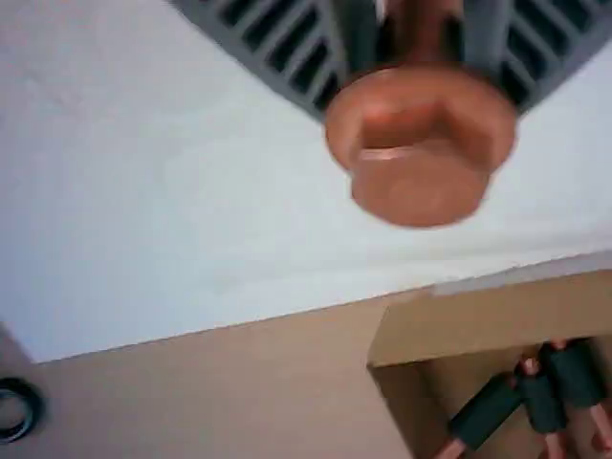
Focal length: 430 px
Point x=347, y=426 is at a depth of 30 centimeters.
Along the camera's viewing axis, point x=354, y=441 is 30 centimeters out.
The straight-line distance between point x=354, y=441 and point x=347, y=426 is 1 centimeter.
